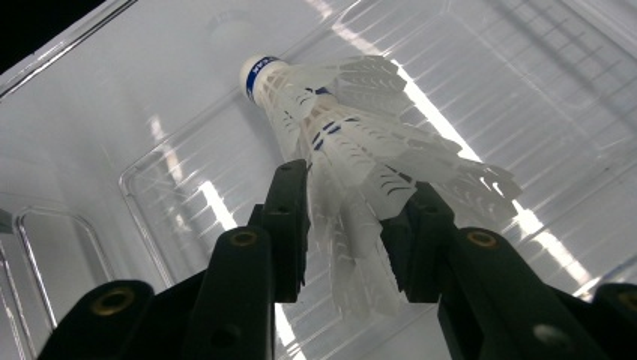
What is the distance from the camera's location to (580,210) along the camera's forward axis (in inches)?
5.62

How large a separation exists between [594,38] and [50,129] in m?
0.317

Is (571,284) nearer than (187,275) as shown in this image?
Yes

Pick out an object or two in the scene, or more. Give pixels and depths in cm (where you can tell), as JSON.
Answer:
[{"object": "shuttlecock", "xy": [353, 150], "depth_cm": 10.4}, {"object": "clear bin", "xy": [90, 113]}]

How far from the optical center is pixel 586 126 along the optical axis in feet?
0.491

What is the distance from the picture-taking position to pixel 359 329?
0.486 feet

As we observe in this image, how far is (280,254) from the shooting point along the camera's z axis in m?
0.078

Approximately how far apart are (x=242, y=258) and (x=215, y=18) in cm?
19.2

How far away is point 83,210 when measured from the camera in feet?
0.633

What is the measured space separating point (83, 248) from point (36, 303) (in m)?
0.040

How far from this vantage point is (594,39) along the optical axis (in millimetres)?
159

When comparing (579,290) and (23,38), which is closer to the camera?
(579,290)

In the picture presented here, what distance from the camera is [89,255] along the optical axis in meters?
0.186

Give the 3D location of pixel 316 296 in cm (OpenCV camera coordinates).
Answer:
(-0.1, 5.5, 15.5)

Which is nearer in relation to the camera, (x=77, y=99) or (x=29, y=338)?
(x=29, y=338)

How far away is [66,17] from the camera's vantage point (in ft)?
0.784

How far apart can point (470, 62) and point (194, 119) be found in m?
0.155

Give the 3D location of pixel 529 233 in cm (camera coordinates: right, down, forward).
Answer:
(9.4, 2.4, 14.4)
